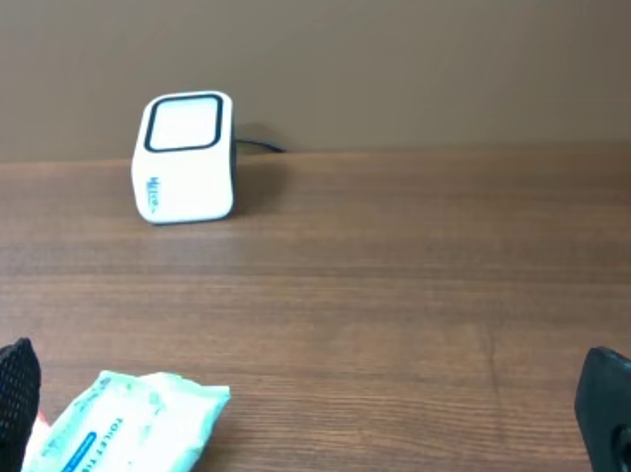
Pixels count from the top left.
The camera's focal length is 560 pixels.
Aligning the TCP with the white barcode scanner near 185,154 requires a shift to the left.
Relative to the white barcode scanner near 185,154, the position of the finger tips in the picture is lower.
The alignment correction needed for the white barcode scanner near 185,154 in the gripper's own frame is 115 mm to the left and 128 mm down.
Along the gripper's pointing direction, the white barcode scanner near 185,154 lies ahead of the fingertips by 395 mm.
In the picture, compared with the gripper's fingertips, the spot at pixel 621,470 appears lower.
